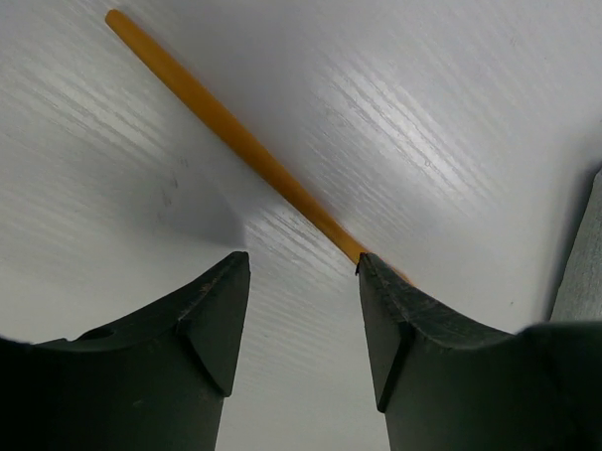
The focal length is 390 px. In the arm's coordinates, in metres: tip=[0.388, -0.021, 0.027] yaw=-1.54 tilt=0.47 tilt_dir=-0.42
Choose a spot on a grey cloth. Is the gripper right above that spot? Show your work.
Grey cloth: at (597, 286)
Going straight down, the gripper lands at: (297, 242)
Error right in the image ~ 0.138 m
Error up in the image ~ -0.030 m
Image right, in the arm's axes = (cos(yaw), sin(yaw)) = (cos(-1.54), sin(-1.54)) = (0.031, -1.000)
Image up, in the arm's axes = (-sin(yaw), cos(yaw)) = (1.000, 0.031)
Move = error right * image right + error up * image up = 0.138 * (0.031, -1.000) + (-0.030) * (1.000, 0.031) = (-0.026, -0.139) m
Goal = tip + move = (0.388, -0.021) + (-0.026, -0.139) = (0.362, -0.160) m
Length of the move = sqrt((-0.026)**2 + (-0.139)**2) = 0.141 m
Lined up (within 0.02 m)? 0.141 >= 0.02, so no
